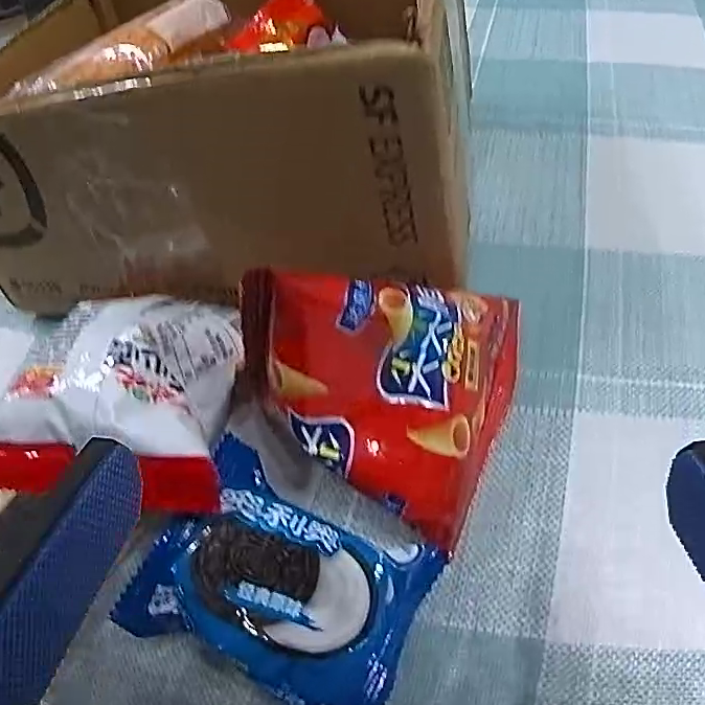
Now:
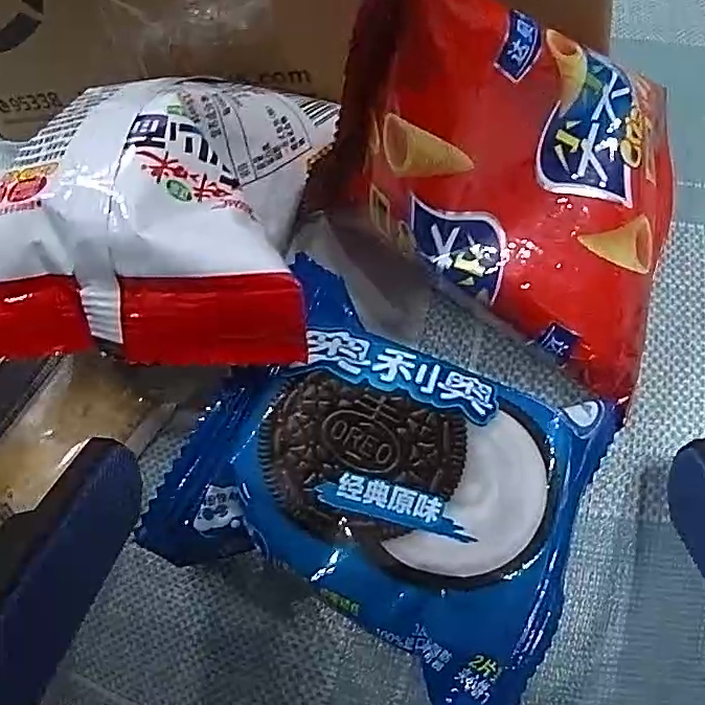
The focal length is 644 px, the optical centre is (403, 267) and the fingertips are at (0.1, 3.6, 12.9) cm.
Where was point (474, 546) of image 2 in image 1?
[319, 633]
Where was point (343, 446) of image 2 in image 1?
[243, 565]
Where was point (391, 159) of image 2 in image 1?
[275, 384]
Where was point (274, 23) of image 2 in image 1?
[215, 256]
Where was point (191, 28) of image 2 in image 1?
[155, 255]
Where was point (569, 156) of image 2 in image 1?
[402, 376]
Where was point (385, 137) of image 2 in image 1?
[272, 369]
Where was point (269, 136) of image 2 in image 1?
[206, 350]
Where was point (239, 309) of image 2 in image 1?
[176, 476]
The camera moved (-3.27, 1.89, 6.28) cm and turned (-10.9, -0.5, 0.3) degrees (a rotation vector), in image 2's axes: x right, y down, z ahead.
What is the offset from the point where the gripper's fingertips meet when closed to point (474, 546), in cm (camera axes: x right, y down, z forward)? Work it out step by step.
Same point in image 1: (319, 633)
Lens distortion: too large to triangulate
Estimated depth ≈ 10.5 cm
Right of the camera ≈ 1.2 cm
Down from the camera ≈ 4.9 cm
Offset = (right, down, depth) - fingertips = (1.2, 4.9, 10.5) - (0.1, 3.6, 12.9) = (1.1, 1.3, -2.4) cm
Between the fingers? maybe
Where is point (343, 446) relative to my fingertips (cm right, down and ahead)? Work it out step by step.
Same point in image 1: (243, 565)
Lens distortion: too large to triangulate
Estimated depth ≈ 11.5 cm
Right of the camera = (x - centre x) * depth / focal length = (343 - 403) * 11.5 / 644 = -1.1 cm
Down from the camera = (y - centre y) * depth / focal length = (446 - 267) * 11.5 / 644 = 3.2 cm
Offset = (right, down, depth) - fingertips = (-1.1, 3.2, 11.5) - (0.1, 3.6, 12.9) = (-1.2, -0.4, -1.4) cm
Between the fingers? yes
